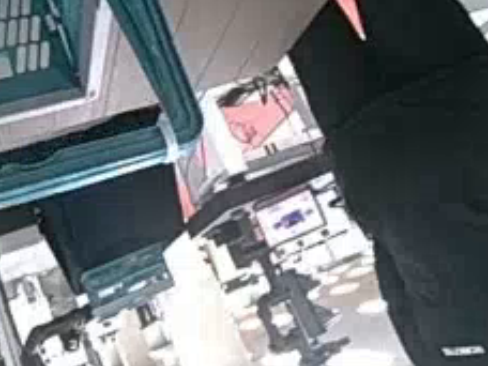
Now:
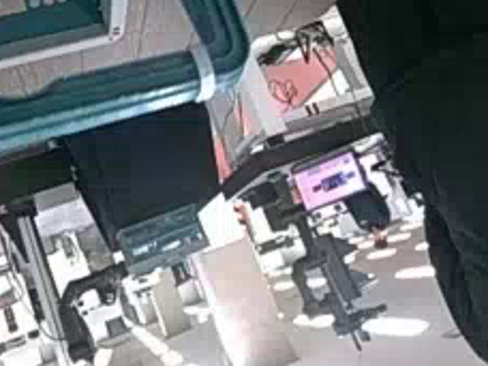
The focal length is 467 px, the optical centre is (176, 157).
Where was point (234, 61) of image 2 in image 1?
[192, 133]
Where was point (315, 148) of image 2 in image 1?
[275, 186]
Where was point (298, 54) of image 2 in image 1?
[256, 96]
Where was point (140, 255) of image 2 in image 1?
[106, 297]
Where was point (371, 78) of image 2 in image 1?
[321, 121]
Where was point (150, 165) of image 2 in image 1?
[115, 206]
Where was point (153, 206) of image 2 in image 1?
[118, 247]
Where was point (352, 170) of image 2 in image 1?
[310, 206]
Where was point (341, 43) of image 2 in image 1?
[295, 86]
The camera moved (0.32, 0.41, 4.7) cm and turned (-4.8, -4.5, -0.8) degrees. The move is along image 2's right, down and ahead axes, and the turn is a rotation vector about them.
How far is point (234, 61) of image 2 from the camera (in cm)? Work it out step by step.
Same point in image 1: (192, 133)
Lens distortion: small
With the camera's turn undone = (192, 133) rotated by (4.8, 4.5, 0.8) degrees = (230, 94)
Shift in y = 94 - 61 = 33 px
Pixels from centre = 94 - 157 = -63 px
Depth = (focal length · move down - pixels from centre · move ahead) / shift = (467 · 0.41 - (-63) · 4.7) / 33 = (191.47 - (-296.1)) / 33 = 487.57 / 33 = 14.8 cm
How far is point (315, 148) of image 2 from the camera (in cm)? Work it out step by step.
Same point in image 1: (275, 186)
Lens distortion: small
With the camera's turn undone = (275, 186) rotated by (4.8, 4.5, 0.8) degrees = (314, 149)
Shift in x = 314 - 315 = -1 px, too small to triangulate
Estimated depth ≈ 194.8 cm
